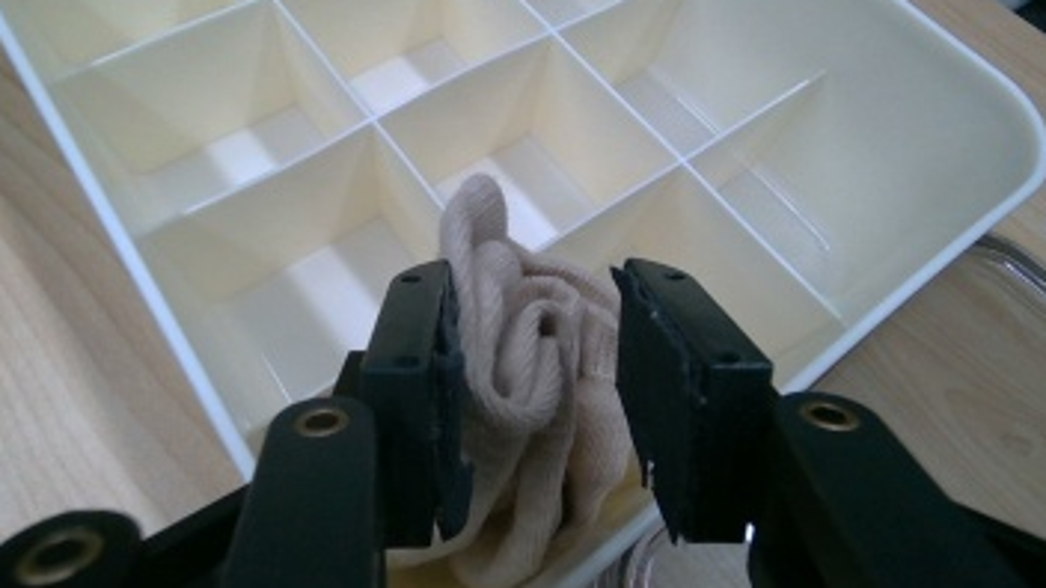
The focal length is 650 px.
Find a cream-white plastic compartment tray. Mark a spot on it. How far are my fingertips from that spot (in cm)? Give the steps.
Where the fingertips would meet: at (534, 304), depth: about 11.2 cm
Cream-white plastic compartment tray: at (741, 182), depth: about 22.9 cm
Ahead = object depth - fingertip depth = 22.9 - 11.2 = 11.7 cm
Right of the fingertips: about 8.3 cm
Down from the fingertips: about -3.7 cm
Straight-line distance = sqrt(ahead^2 + right^2 + down^2) = sqrt(11.7^2 + 8.3^2 + (-3.7)^2) = 14.8 cm
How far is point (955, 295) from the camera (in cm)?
22.0
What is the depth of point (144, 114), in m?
0.20
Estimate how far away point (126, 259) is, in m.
0.12
